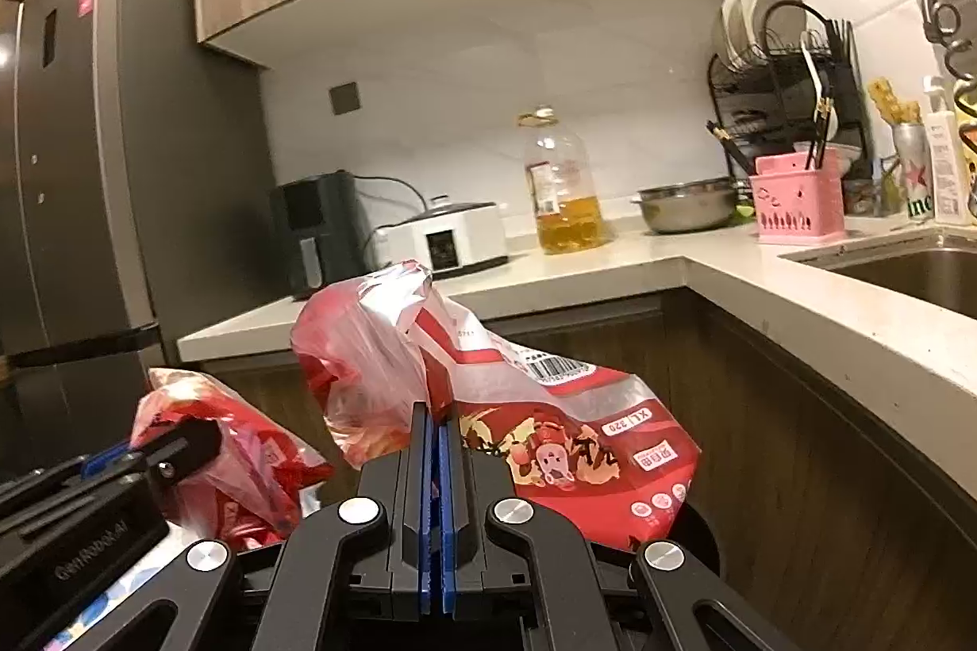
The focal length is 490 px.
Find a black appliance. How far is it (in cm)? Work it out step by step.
Position in the image: (321, 231)
Edge pixels: (280, 244), (365, 223)
Size in the image = √((365 − 280)² + (244 − 223)²) = 88 px
Physical size ≈ 22.3 cm
Distance = focal length × physical size / size in the image = 490 × 22.3 / 88 = 124.2 cm
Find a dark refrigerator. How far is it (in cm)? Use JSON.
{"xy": [123, 174], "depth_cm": 81.3}
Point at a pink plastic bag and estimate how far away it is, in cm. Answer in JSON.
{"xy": [590, 446], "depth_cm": 12.8}
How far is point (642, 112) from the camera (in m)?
1.151
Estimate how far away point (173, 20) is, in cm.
95.5
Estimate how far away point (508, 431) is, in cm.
12.9
